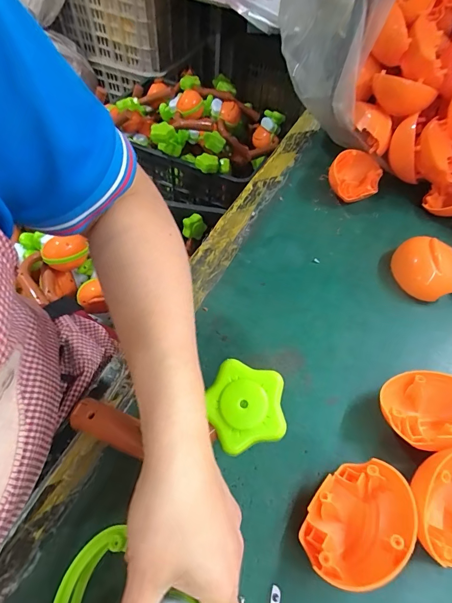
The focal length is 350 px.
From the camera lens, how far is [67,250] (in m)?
0.767

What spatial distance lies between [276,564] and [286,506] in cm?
4.1

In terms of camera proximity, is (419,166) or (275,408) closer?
(275,408)

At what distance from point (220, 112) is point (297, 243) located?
3.001 ft

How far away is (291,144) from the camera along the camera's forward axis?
2.036 ft

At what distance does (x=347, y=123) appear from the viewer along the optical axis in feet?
1.738

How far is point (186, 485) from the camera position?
19.6cm

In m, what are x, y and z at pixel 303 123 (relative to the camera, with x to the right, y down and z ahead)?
(0.147, -0.336, 0.667)

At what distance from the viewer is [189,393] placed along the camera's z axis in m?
0.218

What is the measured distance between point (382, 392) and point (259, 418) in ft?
0.460

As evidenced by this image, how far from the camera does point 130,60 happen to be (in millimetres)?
1339

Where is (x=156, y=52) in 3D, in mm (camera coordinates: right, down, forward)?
(-259, -932, 1325)

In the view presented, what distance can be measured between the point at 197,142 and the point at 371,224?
2.659 feet

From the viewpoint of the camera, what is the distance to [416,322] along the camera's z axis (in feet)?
1.345

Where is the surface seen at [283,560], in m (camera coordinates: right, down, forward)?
(0.045, 0.201, 0.274)

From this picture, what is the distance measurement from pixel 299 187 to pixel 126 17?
1111 mm

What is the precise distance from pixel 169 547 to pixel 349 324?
0.984 feet

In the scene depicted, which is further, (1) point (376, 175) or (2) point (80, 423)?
(1) point (376, 175)

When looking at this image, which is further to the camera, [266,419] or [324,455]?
[324,455]

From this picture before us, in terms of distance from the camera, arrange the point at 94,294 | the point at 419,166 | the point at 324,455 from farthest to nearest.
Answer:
the point at 94,294 → the point at 419,166 → the point at 324,455

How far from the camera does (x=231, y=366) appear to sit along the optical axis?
0.905 ft

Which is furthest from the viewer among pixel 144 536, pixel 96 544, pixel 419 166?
pixel 419 166

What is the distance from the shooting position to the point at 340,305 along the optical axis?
16.68 inches
